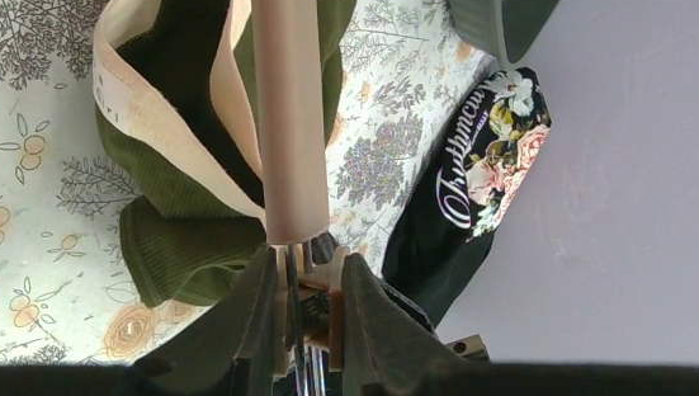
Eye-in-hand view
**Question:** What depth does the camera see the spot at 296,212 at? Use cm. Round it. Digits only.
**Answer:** 13

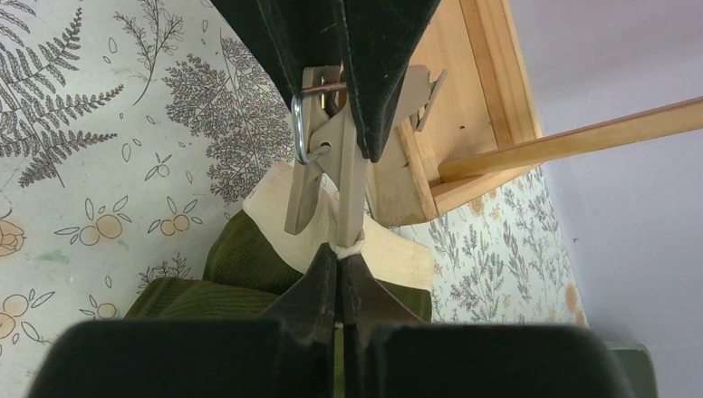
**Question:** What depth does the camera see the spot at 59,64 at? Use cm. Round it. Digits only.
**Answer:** 20

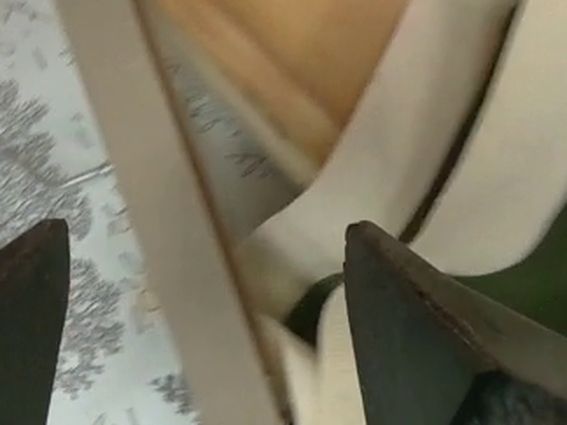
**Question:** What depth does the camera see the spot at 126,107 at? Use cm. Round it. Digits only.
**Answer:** 23

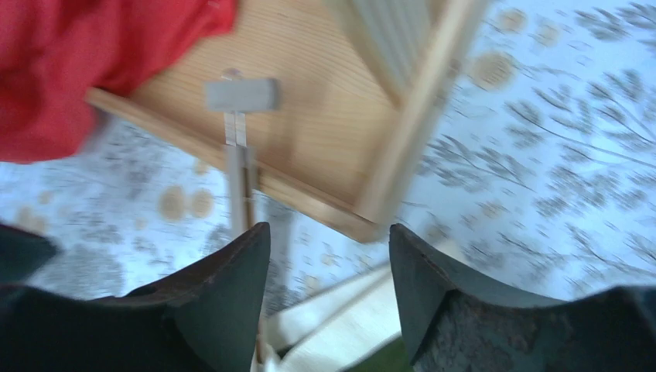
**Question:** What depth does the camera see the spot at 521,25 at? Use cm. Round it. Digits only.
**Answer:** 24

